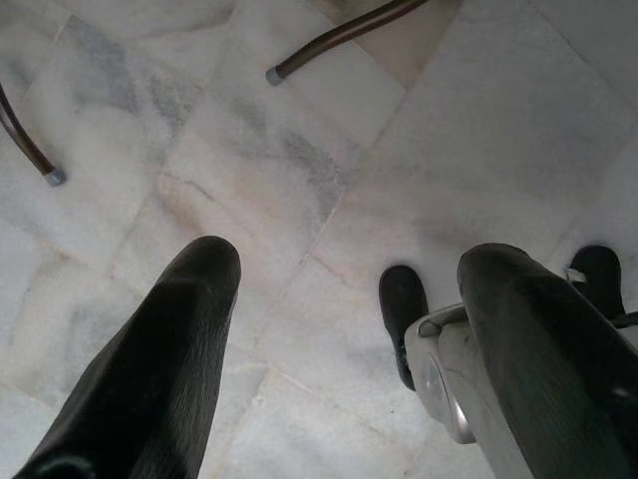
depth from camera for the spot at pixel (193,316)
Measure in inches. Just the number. 2.7
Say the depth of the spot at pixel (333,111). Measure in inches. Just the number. 24.7
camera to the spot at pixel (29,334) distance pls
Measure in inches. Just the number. 26.6
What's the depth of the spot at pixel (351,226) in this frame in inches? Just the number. 24.7
